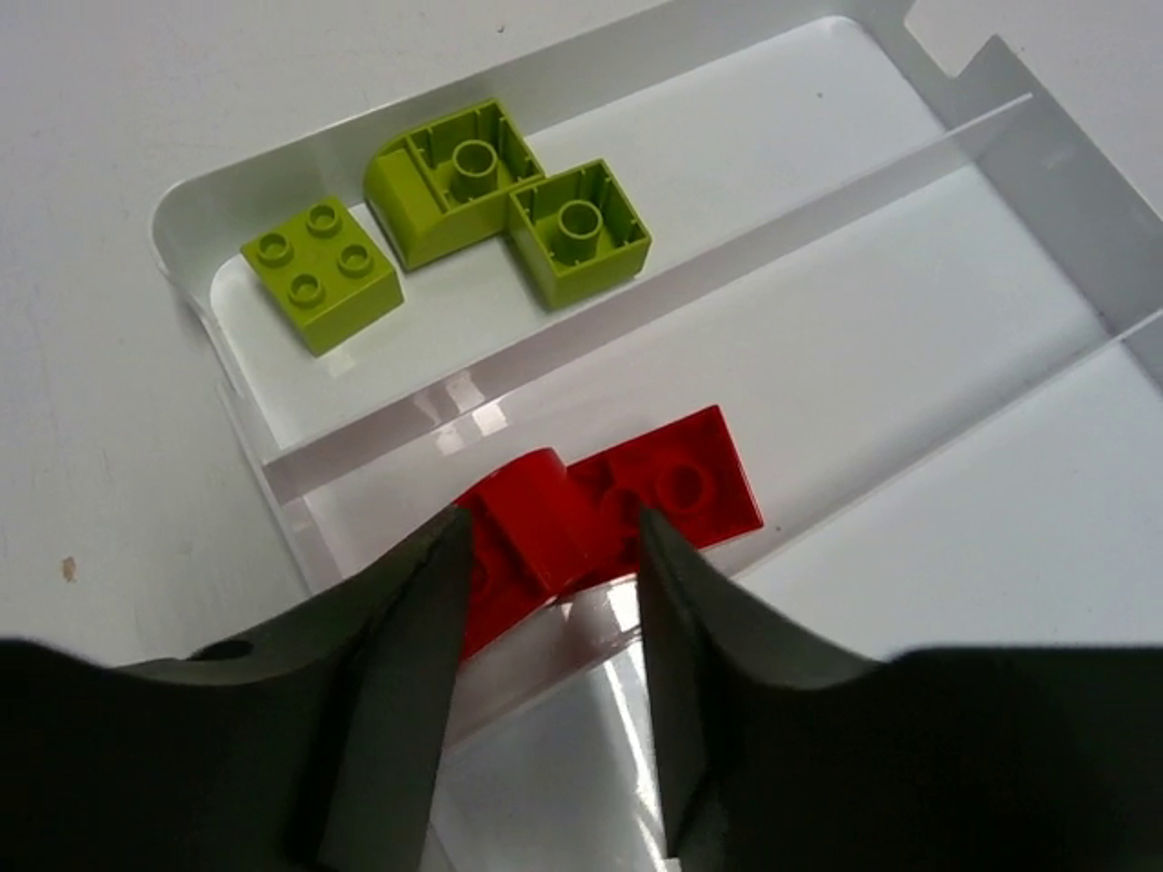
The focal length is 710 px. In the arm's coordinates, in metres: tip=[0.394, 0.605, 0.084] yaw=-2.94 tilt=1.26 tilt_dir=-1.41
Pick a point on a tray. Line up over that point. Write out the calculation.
Tray: at (909, 309)
Where the gripper would land: (546, 542)
Offset right in the image ≈ 0.122 m
Offset up in the image ≈ 0.090 m
Image right, in the arm's axes = (cos(yaw), sin(yaw)) = (cos(-2.94), sin(-2.94)) = (-0.980, -0.200)
Image up, in the arm's axes = (-sin(yaw), cos(yaw)) = (0.200, -0.980)
Move = offset right · image right + offset up · image up = 0.122 · (-0.980, -0.200) + 0.090 · (0.200, -0.980) = (-0.102, -0.113) m
Goal = tip + move = (0.394, 0.605) + (-0.102, -0.113) = (0.292, 0.492) m
Distance to move = √((-0.102)² + (-0.113)²) = 0.152 m
Already lined up (within 0.02 m)? 0.152 ≥ 0.02, so no
